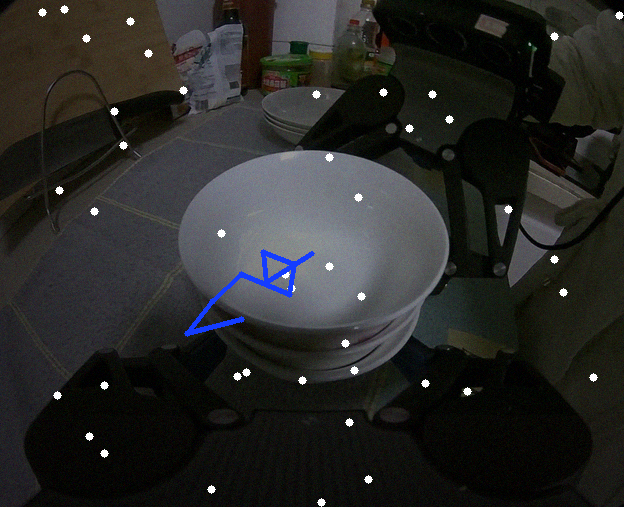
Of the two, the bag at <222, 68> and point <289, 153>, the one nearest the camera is point <289, 153>.
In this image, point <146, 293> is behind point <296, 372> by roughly 84mm.
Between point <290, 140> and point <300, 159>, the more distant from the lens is point <290, 140>.
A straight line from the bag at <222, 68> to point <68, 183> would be 306mm long.
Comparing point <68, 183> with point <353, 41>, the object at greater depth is point <353, 41>.
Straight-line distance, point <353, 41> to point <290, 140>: 358mm.
